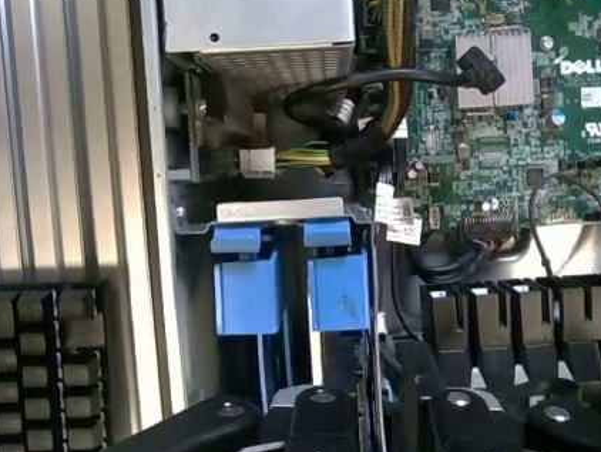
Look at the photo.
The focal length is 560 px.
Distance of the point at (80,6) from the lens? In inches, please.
The depth is 13.8 in.
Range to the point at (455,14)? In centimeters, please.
The point at (455,14) sits about 32.0 cm away.
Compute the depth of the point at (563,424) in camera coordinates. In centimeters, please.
10.0 cm or so.
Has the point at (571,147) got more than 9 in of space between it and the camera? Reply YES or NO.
YES.
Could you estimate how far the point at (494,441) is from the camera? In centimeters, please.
Depth: 9.3 cm.
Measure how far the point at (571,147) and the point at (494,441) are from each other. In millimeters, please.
Looks like 280 mm.
